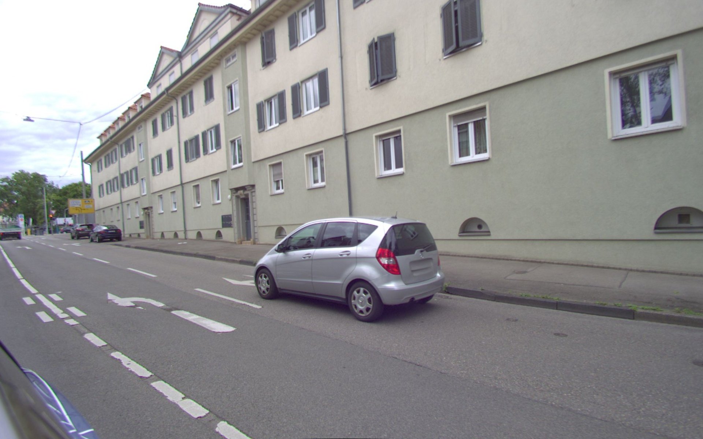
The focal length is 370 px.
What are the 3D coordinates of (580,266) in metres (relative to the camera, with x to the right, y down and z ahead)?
(5.25, 1.06, 8.16)

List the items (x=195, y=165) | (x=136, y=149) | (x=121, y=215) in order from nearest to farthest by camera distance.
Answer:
1. (x=195, y=165)
2. (x=136, y=149)
3. (x=121, y=215)

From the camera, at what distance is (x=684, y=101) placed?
7.09 metres

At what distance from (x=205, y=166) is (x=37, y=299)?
15750 millimetres

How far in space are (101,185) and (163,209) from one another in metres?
19.8

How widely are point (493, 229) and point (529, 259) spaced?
1182 mm

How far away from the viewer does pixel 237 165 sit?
19.2 meters

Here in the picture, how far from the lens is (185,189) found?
24.8m

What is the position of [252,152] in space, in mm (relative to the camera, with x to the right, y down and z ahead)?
(-4697, -3231, 18282)

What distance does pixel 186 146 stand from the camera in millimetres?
24111

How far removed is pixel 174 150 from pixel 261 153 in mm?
11553

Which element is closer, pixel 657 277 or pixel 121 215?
pixel 657 277

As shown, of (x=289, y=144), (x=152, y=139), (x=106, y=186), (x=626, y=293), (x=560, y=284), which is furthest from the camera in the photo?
(x=106, y=186)

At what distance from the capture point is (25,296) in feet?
25.4

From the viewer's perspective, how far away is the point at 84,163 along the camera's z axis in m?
45.8

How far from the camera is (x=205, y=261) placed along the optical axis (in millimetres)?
14154

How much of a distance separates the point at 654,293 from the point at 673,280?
1.16m

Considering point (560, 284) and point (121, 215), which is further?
point (121, 215)

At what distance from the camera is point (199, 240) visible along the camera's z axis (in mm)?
23604

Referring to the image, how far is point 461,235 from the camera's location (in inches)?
228

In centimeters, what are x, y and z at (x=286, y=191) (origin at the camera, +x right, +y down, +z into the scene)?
(-265, -118, 1637)

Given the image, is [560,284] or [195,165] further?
[195,165]

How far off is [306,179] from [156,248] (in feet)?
33.4
